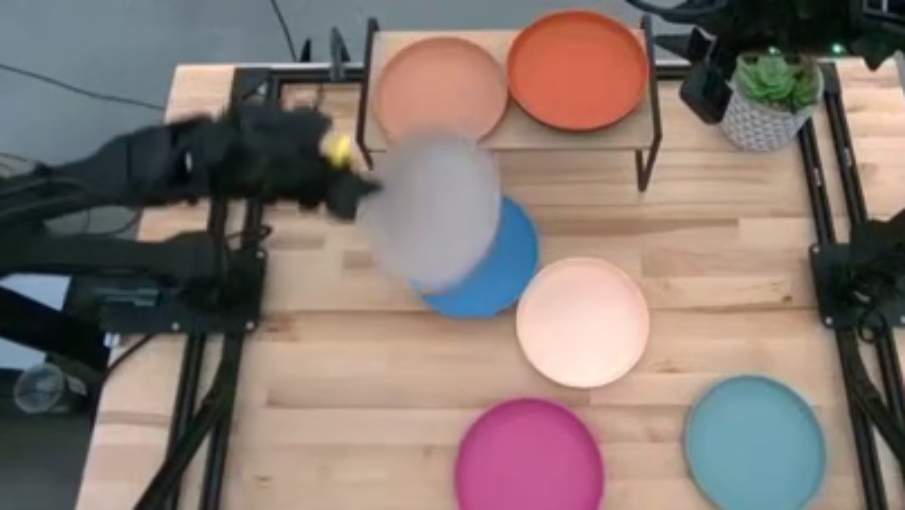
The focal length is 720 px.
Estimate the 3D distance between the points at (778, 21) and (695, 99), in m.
0.093
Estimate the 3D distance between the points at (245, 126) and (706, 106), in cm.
42.5
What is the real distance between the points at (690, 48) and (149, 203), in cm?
53.5
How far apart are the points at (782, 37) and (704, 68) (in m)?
0.069
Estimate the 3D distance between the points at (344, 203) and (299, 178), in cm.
7.1
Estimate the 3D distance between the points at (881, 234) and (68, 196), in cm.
90.3
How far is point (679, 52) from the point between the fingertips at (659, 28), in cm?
4.3
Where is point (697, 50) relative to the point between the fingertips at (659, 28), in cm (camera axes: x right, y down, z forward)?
2.3, 3.5, -6.7
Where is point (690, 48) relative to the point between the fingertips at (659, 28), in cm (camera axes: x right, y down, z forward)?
1.5, 3.4, -7.4
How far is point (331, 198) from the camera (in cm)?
74.6
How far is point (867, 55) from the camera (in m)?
0.578
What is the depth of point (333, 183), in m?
0.745
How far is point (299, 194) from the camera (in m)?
0.777
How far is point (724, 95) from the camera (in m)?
0.641
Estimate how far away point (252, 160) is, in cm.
68.7
